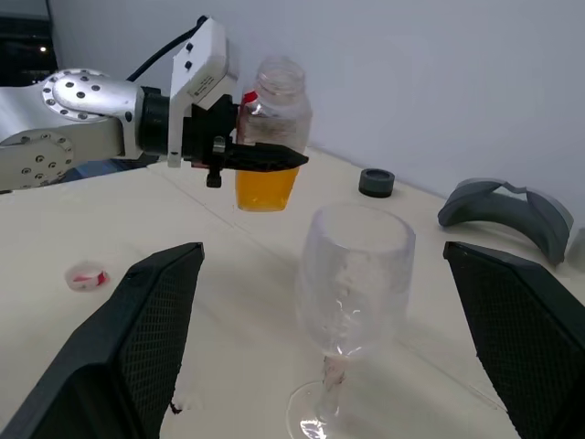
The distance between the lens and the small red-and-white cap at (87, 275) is 40.4cm.
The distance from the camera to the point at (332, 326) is 21.5cm.
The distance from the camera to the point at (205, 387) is 29.8cm.
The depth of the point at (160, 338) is 7.1cm.
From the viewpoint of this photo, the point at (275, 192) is 35.1cm away.
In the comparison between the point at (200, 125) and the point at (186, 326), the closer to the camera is the point at (186, 326).
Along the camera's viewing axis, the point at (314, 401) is 29.6cm out.
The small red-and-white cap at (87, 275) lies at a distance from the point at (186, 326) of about 37.9cm.
